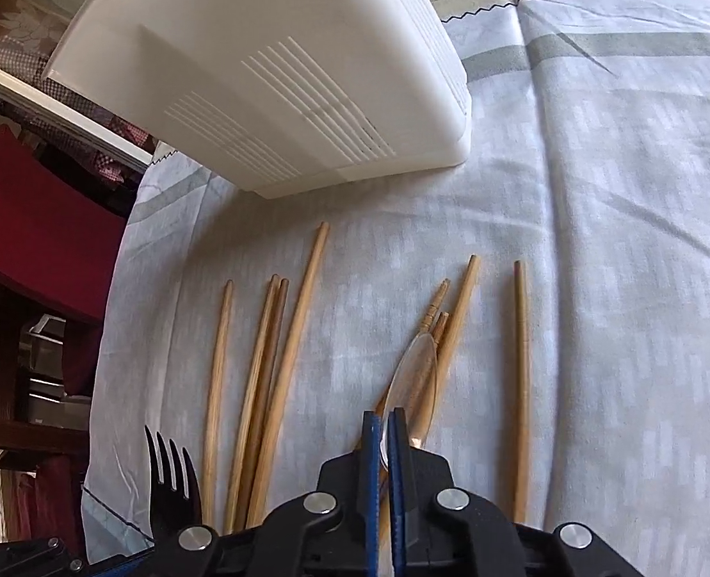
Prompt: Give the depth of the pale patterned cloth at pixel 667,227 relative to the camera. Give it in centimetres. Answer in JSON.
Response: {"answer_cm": 11.5}

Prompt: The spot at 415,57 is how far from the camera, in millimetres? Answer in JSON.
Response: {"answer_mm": 118}

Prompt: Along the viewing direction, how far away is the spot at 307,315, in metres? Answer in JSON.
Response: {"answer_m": 0.194}

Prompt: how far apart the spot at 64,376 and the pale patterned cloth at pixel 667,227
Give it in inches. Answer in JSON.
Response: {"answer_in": 58.1}

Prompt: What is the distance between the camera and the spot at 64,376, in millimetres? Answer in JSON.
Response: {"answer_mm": 1048}

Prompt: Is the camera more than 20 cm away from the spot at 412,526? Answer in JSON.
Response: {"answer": false}

